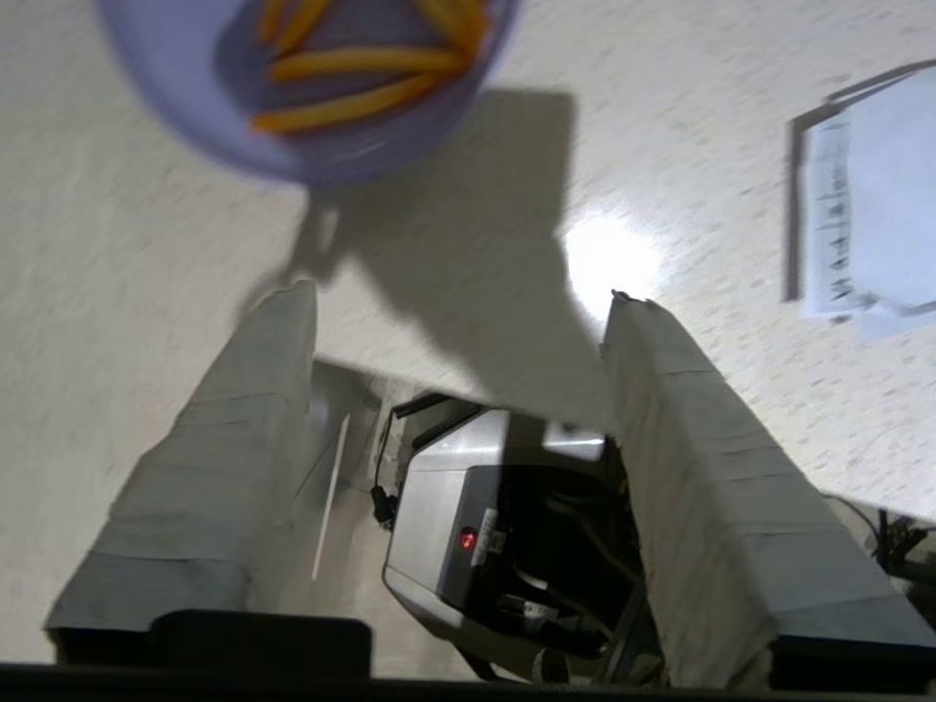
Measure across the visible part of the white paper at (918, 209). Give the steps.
Physical span ≈ 11.2 cm
Endpoints: (918, 63), (918, 325)
Apparent span = 325 − 63 = 262 px
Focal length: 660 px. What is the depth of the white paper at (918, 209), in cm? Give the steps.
Distance = focal length × physical span ÷ apparent span = 660 × 11.2 ÷ 262 = 28.2 cm
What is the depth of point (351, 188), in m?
0.331
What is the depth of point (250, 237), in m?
0.341
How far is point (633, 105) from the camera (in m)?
0.300
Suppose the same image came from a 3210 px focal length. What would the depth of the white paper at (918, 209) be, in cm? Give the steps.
Distance = focal length × physical span ÷ apparent span = 3210 × 11.2 ÷ 262 = 137.2 cm
